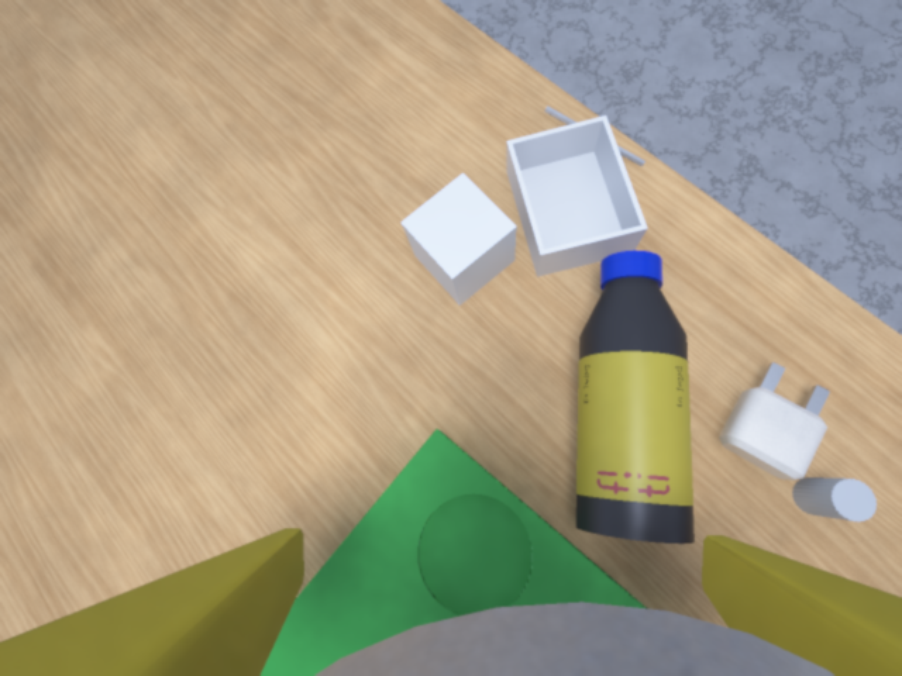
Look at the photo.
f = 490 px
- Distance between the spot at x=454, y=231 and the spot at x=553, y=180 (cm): 9
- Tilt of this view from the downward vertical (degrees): 16
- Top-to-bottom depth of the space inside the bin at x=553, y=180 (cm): 3
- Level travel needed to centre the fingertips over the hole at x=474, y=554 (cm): 2
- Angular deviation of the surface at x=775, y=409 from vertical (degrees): 90
